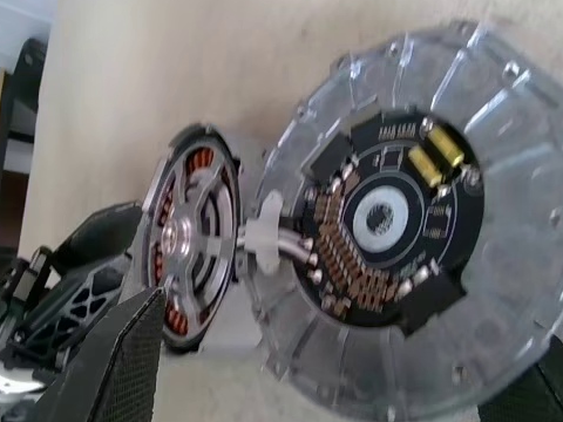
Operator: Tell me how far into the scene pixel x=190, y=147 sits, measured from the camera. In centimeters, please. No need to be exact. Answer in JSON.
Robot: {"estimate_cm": 16}
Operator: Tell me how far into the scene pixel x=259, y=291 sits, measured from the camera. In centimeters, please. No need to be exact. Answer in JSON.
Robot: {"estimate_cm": 11}
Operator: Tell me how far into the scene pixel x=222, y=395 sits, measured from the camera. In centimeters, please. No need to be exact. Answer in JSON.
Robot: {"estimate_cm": 18}
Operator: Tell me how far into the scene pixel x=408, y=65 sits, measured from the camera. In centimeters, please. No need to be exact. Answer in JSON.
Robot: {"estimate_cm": 10}
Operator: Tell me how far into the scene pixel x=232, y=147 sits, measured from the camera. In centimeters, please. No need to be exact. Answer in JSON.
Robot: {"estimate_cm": 15}
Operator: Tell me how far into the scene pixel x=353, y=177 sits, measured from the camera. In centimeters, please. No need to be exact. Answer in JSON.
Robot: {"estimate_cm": 11}
